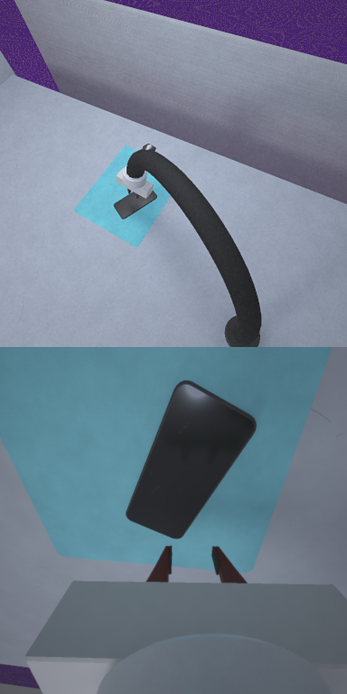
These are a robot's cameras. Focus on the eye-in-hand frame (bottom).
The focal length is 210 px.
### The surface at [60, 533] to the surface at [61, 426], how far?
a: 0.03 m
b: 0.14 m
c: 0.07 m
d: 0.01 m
b: 0.14 m

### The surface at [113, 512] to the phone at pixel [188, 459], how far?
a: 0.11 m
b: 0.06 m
a: 0.11 m

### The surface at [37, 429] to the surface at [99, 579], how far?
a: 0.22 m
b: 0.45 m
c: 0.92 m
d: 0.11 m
a: 0.22 m

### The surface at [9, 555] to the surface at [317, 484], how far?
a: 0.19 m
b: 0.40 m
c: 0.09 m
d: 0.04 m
b: 0.40 m

